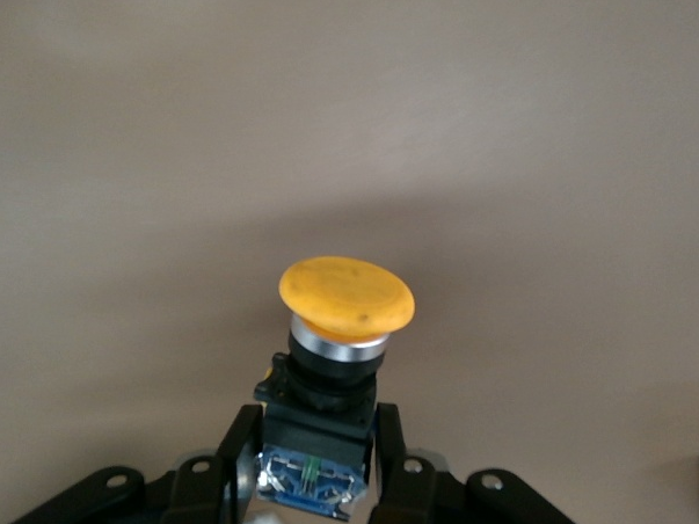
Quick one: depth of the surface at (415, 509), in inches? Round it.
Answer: 4 in
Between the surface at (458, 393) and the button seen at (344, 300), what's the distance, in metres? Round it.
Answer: 0.34 m
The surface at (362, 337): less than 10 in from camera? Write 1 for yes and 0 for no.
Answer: 1
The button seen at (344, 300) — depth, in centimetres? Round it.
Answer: 13 cm
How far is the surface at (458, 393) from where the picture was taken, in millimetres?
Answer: 436 mm
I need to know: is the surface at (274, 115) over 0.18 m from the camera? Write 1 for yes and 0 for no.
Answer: 1
